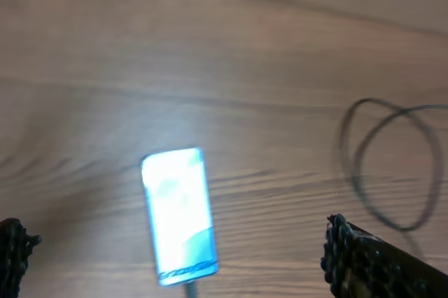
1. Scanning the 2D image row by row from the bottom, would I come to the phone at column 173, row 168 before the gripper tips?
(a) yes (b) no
(b)
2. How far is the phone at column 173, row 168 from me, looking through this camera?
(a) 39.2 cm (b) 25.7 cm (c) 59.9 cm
(a)
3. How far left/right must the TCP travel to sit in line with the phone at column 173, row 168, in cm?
Left: 0.8 cm.
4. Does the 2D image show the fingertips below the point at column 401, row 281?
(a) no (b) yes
(a)
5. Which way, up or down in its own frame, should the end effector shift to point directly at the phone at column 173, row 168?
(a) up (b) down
(b)
